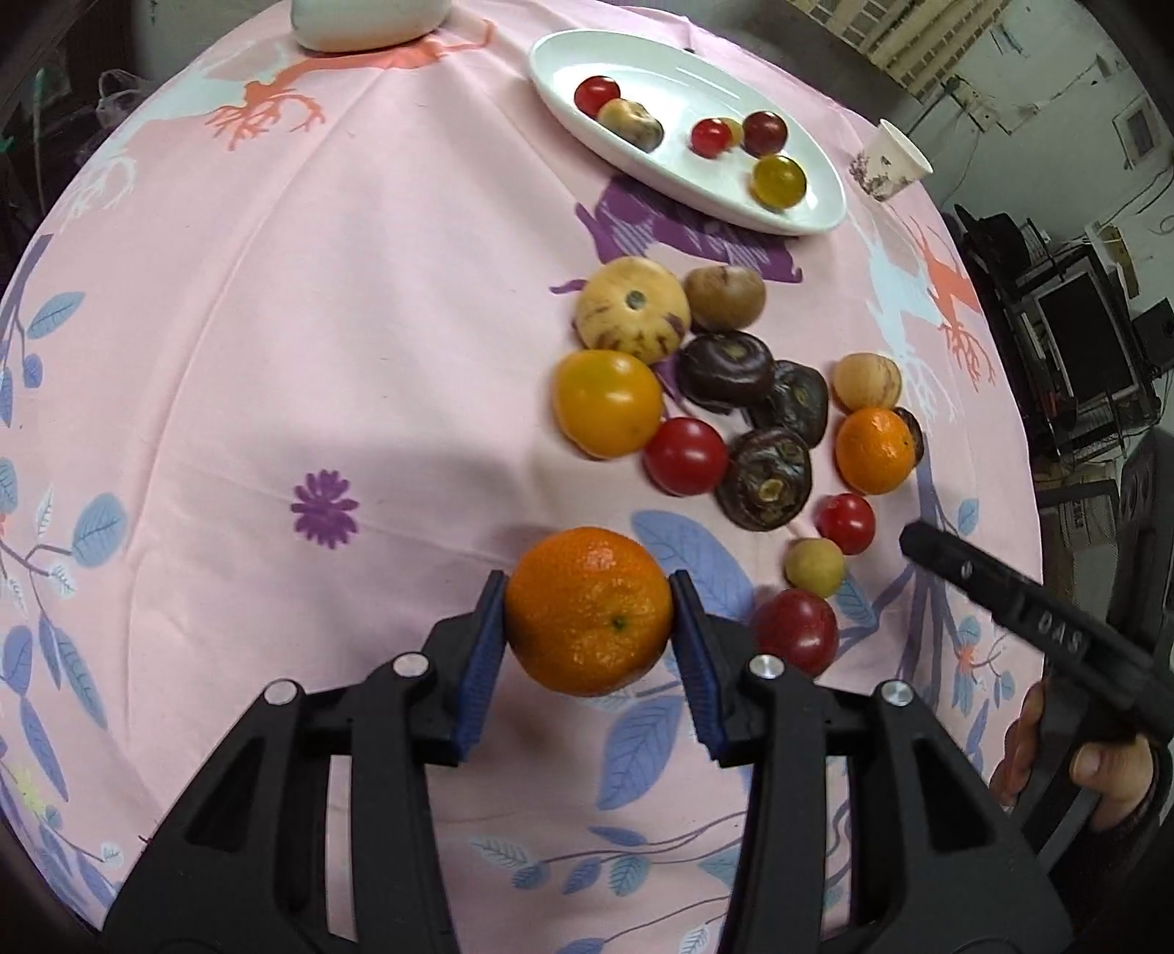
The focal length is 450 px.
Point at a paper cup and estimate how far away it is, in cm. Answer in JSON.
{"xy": [889, 160], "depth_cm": 28.6}
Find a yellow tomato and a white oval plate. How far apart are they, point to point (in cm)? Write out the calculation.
Yellow tomato: at (607, 401), depth: about 15.3 cm
White oval plate: at (646, 81), depth: about 27.1 cm
Offset across the image: about 30.2 cm
Depth offset = 27.1 - 15.3 = 11.8 cm
Straight-line distance = sqrt(offset across the image^2 + depth offset^2) = sqrt(30.2^2 + 11.8^2) = 32.4 cm
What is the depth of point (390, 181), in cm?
17.7
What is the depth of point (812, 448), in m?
0.20
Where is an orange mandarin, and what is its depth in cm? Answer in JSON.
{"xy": [588, 610], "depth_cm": 9.8}
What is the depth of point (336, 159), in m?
0.17
